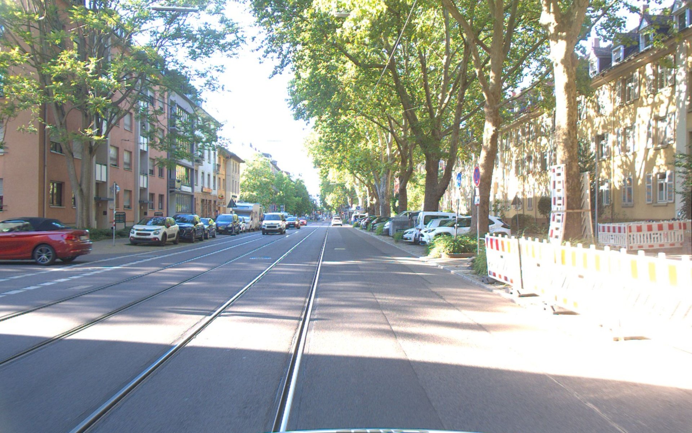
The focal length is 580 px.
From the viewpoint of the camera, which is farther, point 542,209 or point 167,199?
point 167,199

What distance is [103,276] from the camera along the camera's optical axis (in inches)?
576

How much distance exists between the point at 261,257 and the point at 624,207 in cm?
2442

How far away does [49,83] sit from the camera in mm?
28816

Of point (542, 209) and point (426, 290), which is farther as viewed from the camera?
point (542, 209)

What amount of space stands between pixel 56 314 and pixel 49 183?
1018 inches

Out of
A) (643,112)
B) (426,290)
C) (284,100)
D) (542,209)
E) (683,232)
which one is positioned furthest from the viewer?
(284,100)

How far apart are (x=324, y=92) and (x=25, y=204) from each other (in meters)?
16.9

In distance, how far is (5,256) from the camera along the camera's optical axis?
17.8 m

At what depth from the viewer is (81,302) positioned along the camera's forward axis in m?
10.5

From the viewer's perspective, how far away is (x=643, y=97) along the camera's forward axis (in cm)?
3334

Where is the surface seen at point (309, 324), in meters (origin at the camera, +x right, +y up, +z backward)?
(-0.61, -1.52, -8.32)

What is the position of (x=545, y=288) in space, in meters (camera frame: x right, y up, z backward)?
(3.56, -1.32, -10.71)

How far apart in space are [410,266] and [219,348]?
12.3 metres

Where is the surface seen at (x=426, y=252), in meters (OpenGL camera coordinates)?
(3.15, -1.58, -24.64)

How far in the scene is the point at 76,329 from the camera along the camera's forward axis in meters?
7.88

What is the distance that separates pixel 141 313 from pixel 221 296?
83.7 inches

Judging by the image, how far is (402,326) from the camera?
27.0 ft

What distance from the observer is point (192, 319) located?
864cm

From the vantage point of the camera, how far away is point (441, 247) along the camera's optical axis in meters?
22.2

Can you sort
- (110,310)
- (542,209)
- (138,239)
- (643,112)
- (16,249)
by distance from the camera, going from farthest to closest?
(542,209) > (643,112) > (138,239) > (16,249) > (110,310)

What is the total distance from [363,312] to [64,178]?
2991 cm

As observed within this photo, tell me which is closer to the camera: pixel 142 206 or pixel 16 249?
pixel 16 249
